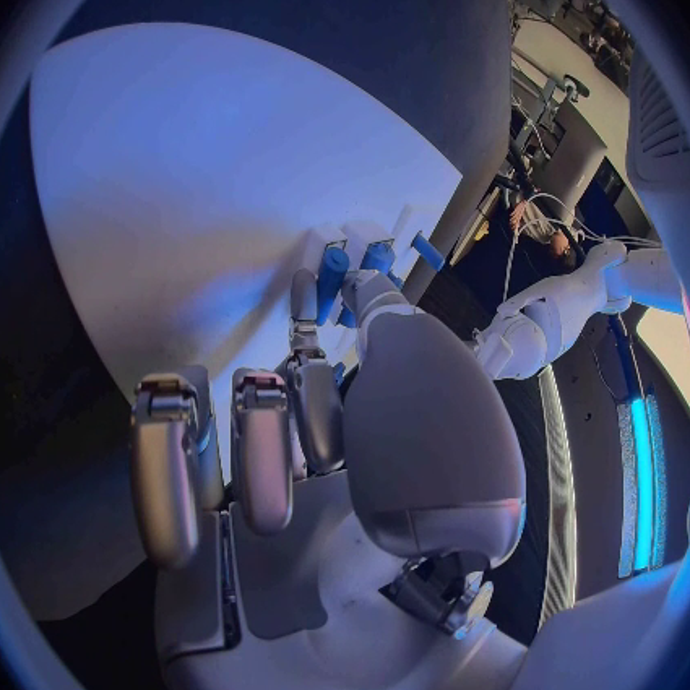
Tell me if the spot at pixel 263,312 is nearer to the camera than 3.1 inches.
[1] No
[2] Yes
1
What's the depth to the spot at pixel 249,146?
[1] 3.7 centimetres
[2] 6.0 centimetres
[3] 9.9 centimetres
2
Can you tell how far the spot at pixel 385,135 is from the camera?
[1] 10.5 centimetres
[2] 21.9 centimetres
1
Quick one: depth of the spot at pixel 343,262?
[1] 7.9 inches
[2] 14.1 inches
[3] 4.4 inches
3
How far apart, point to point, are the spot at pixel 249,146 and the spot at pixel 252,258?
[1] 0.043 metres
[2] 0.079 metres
1
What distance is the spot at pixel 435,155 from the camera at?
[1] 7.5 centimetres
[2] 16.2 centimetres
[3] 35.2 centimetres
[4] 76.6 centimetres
2
